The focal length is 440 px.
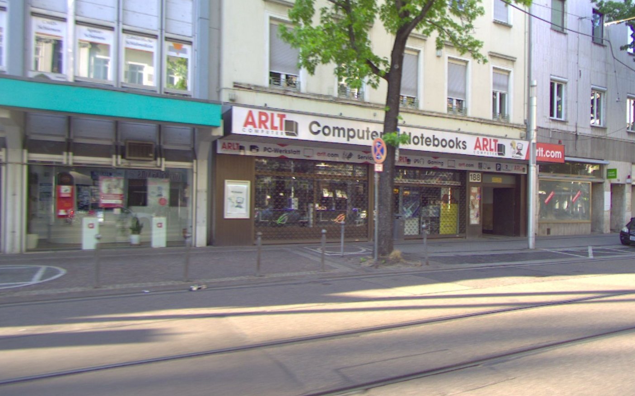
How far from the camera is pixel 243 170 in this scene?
14308 mm

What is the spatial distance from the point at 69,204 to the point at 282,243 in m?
6.22

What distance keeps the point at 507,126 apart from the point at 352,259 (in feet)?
38.0

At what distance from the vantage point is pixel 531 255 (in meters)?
13.8

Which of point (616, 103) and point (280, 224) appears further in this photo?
point (616, 103)

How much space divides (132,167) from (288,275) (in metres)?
6.20

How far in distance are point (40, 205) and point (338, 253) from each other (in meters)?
10.0

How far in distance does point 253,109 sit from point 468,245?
8.90 m

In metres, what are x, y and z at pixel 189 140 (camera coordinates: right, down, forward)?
(-3.98, -1.74, 14.13)

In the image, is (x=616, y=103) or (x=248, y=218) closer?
(x=248, y=218)

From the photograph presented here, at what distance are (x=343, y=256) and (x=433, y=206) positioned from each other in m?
7.21

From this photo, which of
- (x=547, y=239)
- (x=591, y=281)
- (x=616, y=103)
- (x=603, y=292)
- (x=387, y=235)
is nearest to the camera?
(x=603, y=292)

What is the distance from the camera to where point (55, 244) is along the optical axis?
14499 millimetres

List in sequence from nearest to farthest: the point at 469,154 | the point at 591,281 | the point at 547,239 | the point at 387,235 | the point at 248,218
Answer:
the point at 591,281 → the point at 387,235 → the point at 248,218 → the point at 469,154 → the point at 547,239

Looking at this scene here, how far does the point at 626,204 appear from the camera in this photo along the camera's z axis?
2377cm

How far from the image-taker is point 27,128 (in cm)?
1245

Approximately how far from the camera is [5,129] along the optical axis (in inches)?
429

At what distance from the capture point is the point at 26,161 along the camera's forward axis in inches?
475

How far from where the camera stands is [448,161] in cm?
1804

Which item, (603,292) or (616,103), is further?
(616,103)

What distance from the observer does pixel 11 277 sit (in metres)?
9.60

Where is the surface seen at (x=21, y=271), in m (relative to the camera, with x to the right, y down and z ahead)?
(-6.50, 1.57, 10.21)

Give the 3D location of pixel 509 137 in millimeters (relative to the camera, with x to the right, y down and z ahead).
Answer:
(8768, -2655, 19790)
